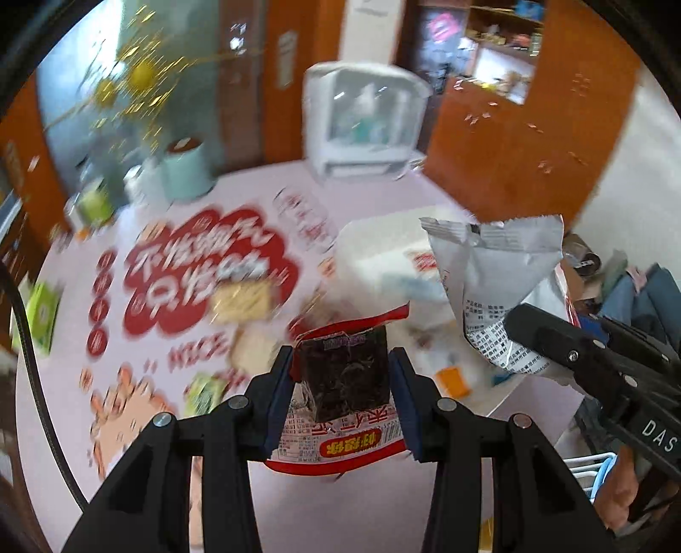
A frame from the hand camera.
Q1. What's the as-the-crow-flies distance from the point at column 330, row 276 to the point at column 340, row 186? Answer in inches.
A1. 11.3 inches

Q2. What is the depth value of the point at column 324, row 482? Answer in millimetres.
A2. 236 millimetres

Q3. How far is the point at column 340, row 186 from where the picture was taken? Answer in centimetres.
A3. 59.7 centimetres

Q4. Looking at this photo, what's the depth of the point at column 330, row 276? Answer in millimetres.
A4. 421 millimetres

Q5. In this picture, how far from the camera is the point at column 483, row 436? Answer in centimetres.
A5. 6.5 centimetres

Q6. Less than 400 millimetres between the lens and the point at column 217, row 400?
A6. yes

